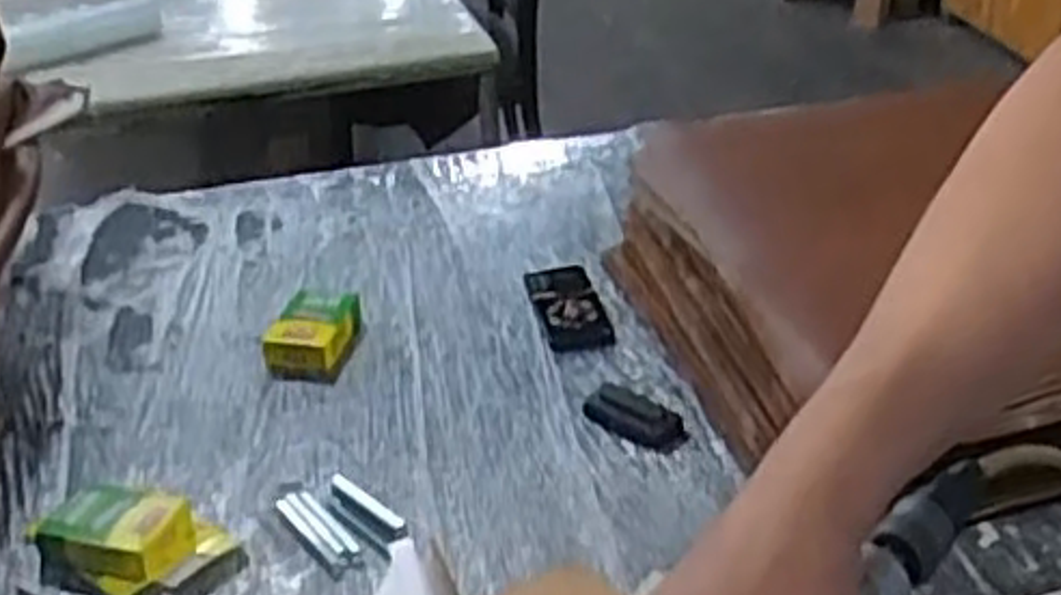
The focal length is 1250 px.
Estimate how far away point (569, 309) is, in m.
1.522
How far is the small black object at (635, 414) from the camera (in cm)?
132.8
